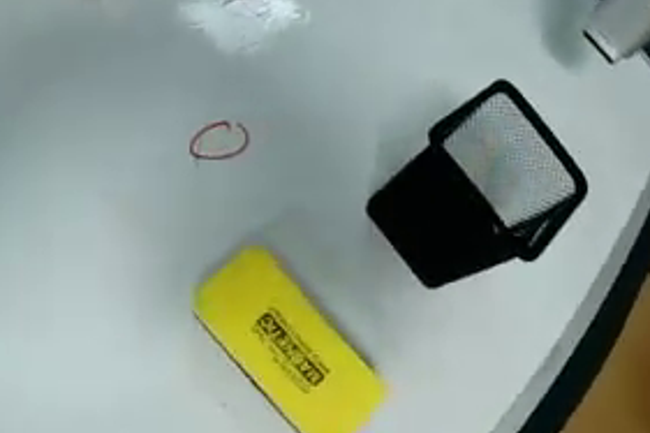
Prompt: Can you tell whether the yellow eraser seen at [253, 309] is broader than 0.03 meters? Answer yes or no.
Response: Yes.

